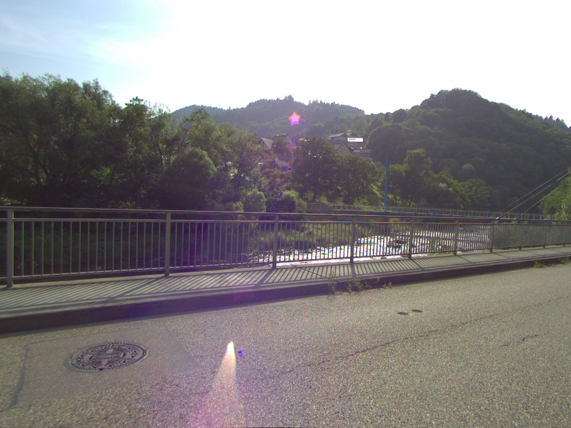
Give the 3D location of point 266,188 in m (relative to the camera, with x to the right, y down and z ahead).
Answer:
(-3.39, -4.26, 61.75)

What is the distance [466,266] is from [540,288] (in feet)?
6.61

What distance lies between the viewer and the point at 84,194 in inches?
1466

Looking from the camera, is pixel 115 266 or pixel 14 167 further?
pixel 14 167

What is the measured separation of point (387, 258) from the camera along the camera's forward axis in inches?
384

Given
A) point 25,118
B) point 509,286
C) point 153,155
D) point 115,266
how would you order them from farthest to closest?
1. point 153,155
2. point 25,118
3. point 509,286
4. point 115,266

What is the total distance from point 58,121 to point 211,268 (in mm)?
33098

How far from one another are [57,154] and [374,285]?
3442cm

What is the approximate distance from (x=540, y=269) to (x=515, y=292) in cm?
425

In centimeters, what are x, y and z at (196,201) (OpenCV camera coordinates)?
(-1139, -157, 4466)

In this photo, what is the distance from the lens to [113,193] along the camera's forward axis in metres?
37.6

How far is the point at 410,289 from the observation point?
719 centimetres

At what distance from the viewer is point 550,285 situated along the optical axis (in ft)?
26.0

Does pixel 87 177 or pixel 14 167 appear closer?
pixel 14 167

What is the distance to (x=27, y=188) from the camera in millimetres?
38797

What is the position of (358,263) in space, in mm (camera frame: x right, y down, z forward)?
(1773, 1157, 8606)

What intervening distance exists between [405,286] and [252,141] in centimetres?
4604

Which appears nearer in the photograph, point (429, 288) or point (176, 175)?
point (429, 288)

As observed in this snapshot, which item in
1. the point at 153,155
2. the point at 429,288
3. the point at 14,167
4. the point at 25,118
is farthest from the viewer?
the point at 153,155

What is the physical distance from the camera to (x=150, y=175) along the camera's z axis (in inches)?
1638

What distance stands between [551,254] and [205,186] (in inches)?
1307

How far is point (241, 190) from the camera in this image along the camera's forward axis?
154ft

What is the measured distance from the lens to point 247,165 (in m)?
56.9
